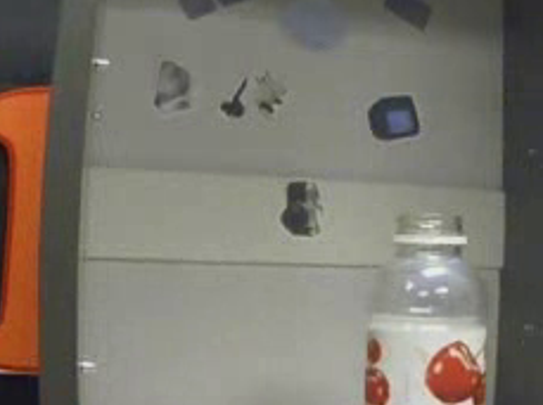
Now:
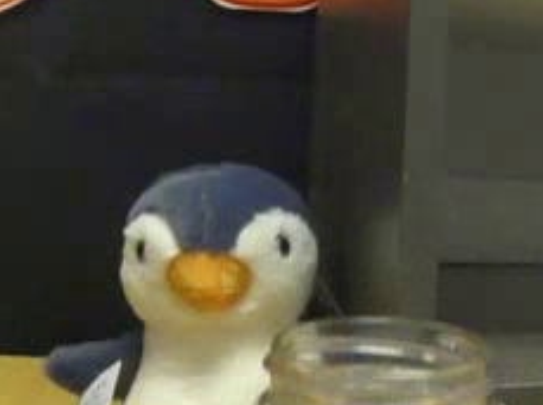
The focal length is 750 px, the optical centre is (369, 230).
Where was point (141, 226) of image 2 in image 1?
out of view
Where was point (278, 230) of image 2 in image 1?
out of view
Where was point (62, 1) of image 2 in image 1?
out of view
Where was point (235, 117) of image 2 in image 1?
out of view
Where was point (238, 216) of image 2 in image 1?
out of view
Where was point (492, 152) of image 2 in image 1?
out of view
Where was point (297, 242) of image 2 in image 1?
out of view
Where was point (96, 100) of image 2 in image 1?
out of view
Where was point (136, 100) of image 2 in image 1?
out of view
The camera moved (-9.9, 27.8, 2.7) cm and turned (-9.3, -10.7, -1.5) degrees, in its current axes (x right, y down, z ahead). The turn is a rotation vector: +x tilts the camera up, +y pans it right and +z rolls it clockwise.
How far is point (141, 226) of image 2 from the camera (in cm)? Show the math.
In image 1: out of view, so can't triangulate
Depth ≈ 35.5 cm
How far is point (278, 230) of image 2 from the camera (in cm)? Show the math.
In image 1: out of view, so can't triangulate
Depth ≈ 36.0 cm
